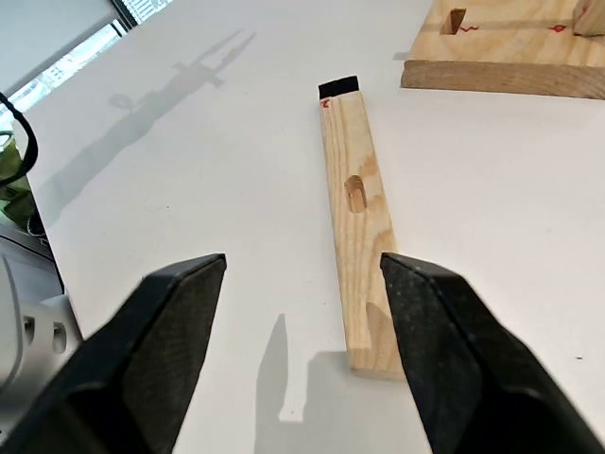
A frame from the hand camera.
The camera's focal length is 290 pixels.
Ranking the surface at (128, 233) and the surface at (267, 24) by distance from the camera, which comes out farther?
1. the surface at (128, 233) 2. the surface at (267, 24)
2. the surface at (267, 24)
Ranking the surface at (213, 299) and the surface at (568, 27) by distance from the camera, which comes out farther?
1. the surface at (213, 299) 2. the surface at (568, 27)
2. the surface at (568, 27)
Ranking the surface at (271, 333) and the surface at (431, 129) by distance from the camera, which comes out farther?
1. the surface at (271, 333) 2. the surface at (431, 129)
2. the surface at (431, 129)
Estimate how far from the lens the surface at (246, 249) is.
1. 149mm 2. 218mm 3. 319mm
2. 218mm
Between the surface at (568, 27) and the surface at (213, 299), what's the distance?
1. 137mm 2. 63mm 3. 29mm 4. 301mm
4. 301mm
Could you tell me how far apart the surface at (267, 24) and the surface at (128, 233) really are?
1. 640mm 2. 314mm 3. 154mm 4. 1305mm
2. 314mm
